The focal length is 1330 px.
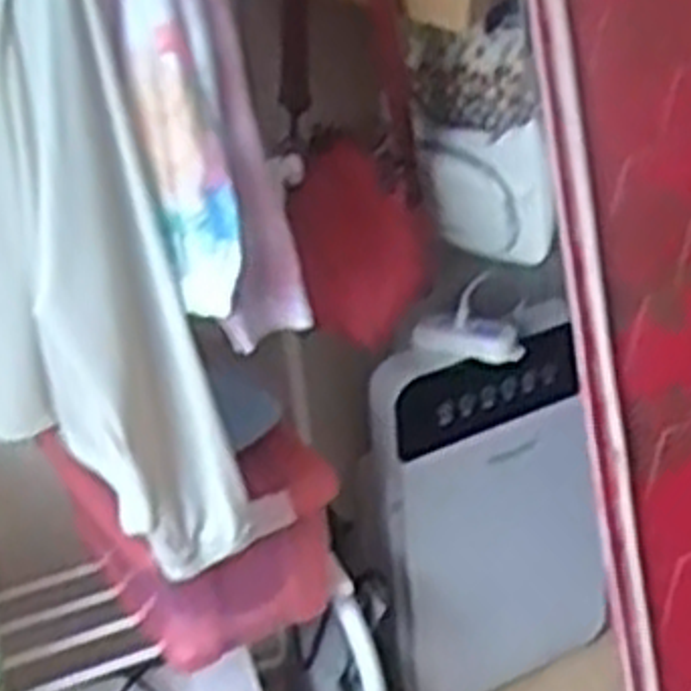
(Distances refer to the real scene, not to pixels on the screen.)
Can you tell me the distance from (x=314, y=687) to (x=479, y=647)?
28.7 cm

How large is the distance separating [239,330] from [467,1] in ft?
1.484

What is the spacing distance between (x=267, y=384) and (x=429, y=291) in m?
0.280

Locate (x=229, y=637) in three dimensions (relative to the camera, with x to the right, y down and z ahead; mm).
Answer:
(-124, 312, 1432)

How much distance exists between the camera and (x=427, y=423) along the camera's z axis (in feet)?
5.413

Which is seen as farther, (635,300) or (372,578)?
(372,578)

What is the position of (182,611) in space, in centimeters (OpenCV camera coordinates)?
(-16.8, 27.5, 138.4)

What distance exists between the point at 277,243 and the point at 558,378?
0.643 meters

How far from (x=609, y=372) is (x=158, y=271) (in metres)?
0.503

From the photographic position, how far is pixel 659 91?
1356 millimetres

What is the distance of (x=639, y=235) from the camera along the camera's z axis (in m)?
1.381

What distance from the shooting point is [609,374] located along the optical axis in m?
1.372

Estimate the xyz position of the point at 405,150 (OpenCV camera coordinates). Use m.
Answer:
(0.063, -0.207, 1.408)

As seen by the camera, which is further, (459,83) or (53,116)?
(459,83)

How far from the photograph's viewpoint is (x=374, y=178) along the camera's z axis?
1.438 metres

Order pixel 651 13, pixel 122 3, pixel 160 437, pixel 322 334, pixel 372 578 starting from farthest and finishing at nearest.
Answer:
pixel 372 578, pixel 322 334, pixel 651 13, pixel 160 437, pixel 122 3

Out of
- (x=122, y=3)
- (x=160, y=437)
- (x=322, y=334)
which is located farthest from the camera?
(x=322, y=334)

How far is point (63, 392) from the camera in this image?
1.320 m

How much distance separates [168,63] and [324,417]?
612 mm

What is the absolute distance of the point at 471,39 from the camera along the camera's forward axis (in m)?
1.462

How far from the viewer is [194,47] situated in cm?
107.8

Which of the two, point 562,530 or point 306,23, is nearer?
point 306,23

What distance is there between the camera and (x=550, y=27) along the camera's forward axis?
4.321 ft
